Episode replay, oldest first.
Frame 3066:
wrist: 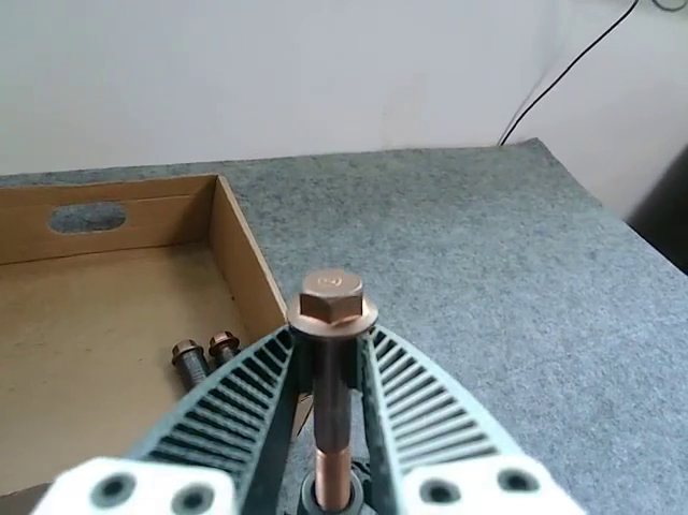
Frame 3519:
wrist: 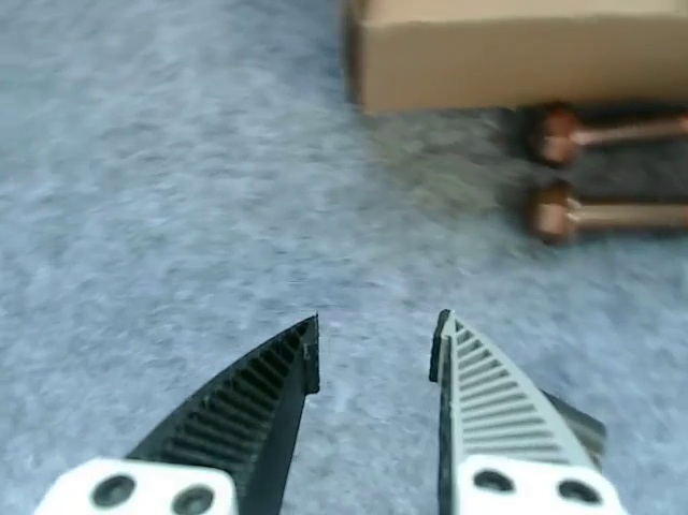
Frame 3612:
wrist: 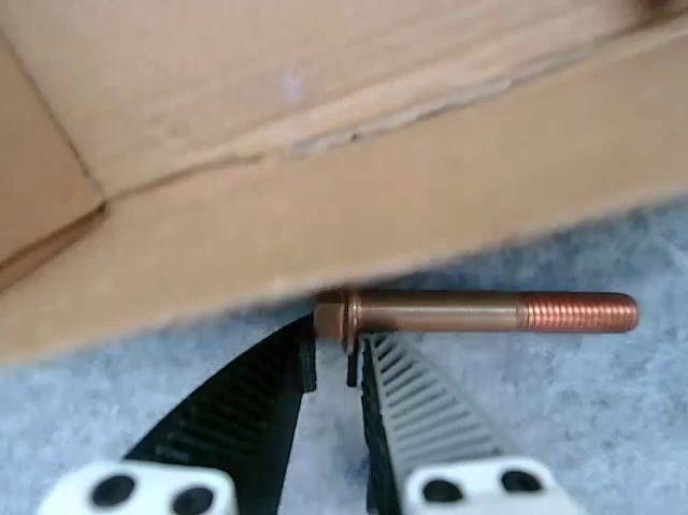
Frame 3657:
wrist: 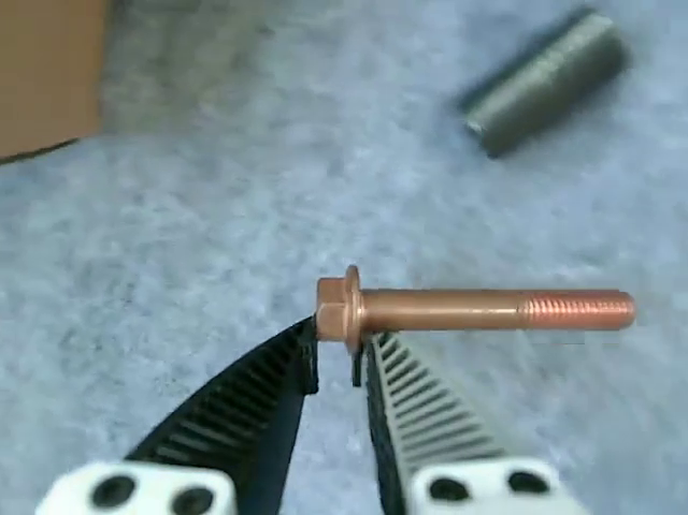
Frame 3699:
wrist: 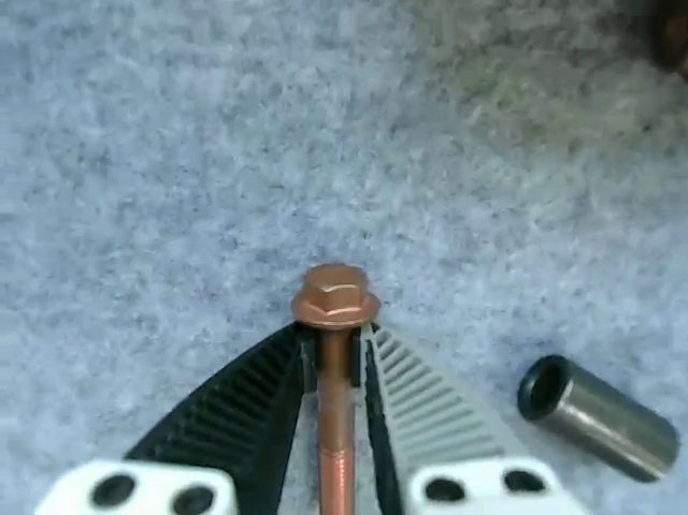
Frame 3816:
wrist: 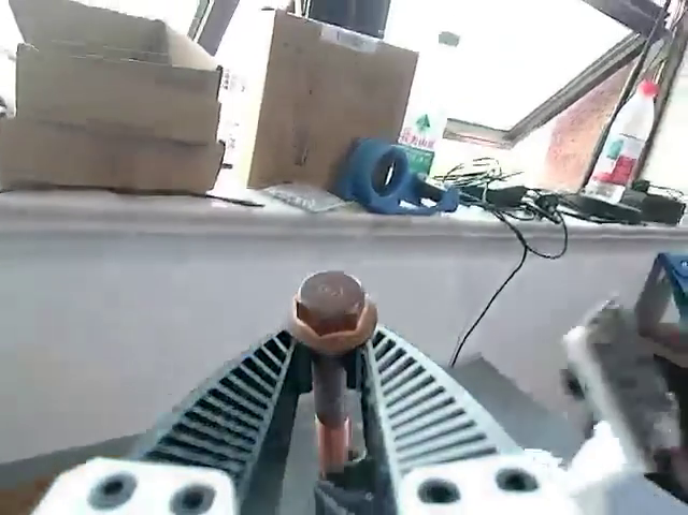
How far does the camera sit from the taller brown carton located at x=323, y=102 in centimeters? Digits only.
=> 53.7
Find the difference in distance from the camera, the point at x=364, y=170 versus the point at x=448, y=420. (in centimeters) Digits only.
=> 48.9
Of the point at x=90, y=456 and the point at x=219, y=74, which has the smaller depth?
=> point at x=219, y=74
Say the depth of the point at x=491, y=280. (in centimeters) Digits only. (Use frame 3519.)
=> 14.9
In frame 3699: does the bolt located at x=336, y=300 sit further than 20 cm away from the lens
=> No.
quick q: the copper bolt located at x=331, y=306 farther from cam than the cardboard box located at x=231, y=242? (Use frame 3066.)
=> No.
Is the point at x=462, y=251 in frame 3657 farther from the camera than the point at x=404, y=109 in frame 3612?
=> Yes.
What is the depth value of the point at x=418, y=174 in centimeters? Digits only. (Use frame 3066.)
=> 59.4
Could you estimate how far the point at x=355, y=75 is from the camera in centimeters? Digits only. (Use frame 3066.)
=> 50.2
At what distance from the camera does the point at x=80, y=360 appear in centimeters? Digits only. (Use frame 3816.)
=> 43.1
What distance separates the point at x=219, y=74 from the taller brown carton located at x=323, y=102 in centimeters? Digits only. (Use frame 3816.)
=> 16.2
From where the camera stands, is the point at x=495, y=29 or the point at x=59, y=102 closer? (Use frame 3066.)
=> point at x=59, y=102
